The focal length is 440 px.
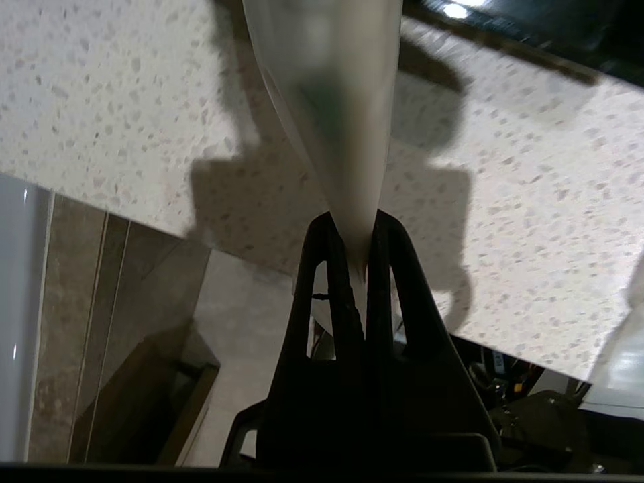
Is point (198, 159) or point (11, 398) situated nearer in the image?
point (198, 159)

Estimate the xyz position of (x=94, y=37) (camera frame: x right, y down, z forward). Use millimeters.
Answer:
(-90, -81, 172)

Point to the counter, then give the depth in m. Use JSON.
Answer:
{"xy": [56, 100], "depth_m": 0.180}

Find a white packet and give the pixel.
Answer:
(331, 100)

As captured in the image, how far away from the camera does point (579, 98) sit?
16.6cm

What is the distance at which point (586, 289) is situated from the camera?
0.625ft

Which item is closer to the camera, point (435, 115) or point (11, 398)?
point (435, 115)

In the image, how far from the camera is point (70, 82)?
0.18m

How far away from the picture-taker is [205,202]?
0.19 m

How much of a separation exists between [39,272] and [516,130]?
0.51m

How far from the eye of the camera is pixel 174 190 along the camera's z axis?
0.19 meters

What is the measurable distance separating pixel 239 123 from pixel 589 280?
164 mm

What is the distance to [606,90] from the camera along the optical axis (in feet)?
0.54

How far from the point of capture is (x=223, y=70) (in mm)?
174

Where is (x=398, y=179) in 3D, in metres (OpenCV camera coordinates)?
(0.032, -0.026, 0.182)

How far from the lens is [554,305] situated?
0.19 metres

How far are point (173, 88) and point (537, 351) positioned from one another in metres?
0.20

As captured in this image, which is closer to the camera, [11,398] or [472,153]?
[472,153]

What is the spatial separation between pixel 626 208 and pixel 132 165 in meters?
0.21
